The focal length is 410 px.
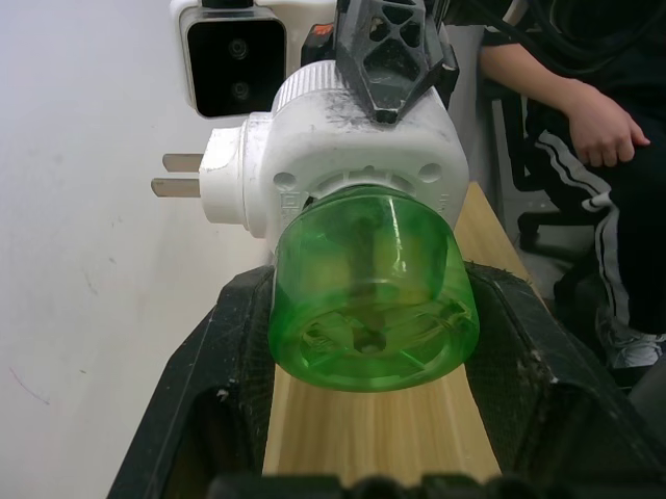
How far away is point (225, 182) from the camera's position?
10.3 cm

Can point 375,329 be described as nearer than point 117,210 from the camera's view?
Yes

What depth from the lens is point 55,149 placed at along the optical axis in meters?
0.268

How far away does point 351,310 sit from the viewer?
0.072m

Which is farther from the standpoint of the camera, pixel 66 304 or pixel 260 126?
pixel 66 304

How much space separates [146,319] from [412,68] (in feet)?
0.907

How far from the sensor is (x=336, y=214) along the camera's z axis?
0.272ft

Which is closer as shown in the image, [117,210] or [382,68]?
[382,68]

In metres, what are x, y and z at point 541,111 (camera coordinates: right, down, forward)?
(0.437, -0.279, 0.852)

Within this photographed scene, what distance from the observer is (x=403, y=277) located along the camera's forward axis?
0.071 meters

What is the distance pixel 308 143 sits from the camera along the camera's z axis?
0.087 metres

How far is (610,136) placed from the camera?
2.373ft

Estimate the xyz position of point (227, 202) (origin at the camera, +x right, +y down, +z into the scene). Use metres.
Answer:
(-0.027, -0.011, 0.105)

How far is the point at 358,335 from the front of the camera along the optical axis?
0.079 m

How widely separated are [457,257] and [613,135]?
818 mm

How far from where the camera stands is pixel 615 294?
2.758 feet

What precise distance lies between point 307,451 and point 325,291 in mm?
290

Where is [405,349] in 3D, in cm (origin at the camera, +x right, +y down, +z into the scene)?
(1.5, 2.1, 8.3)

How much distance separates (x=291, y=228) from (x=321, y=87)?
0.035 metres

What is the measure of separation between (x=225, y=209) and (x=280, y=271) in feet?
0.106

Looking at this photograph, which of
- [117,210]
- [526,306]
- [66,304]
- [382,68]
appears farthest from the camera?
[117,210]

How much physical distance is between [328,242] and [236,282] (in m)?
0.022

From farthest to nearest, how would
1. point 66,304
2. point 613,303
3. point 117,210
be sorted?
point 613,303 → point 117,210 → point 66,304
